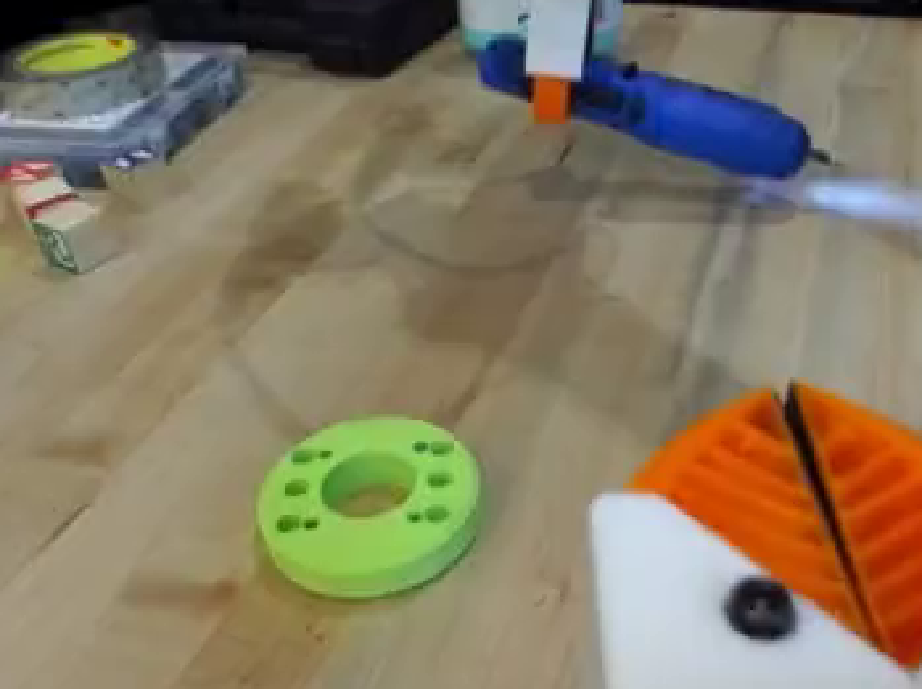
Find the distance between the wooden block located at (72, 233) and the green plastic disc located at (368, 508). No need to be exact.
~28 cm
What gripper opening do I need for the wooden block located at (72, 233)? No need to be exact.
~4 cm
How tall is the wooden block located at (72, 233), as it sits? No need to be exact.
~3 cm
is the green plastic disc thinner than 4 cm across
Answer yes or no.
No
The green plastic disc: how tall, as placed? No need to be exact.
~2 cm
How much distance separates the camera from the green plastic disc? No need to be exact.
~40 cm
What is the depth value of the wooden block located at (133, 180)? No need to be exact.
~61 cm
